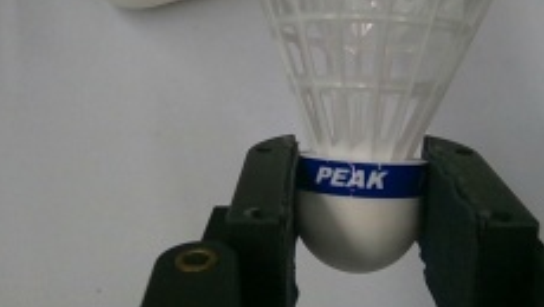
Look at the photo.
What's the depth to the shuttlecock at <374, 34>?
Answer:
3.0 in.
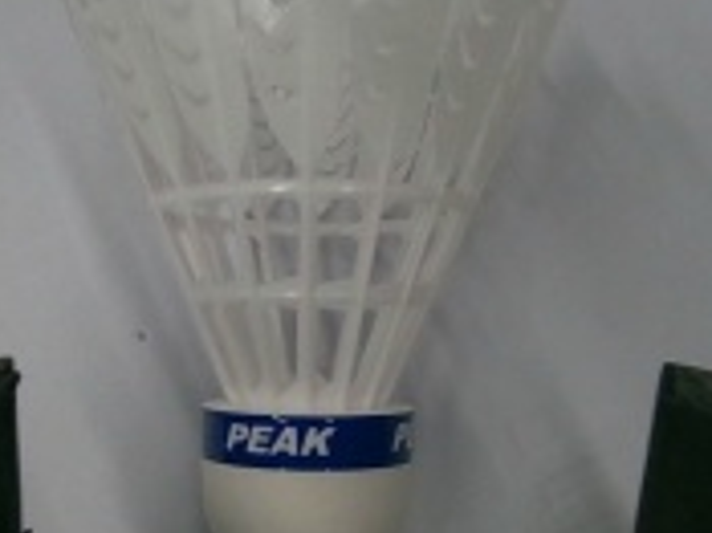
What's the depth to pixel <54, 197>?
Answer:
5.4 in.
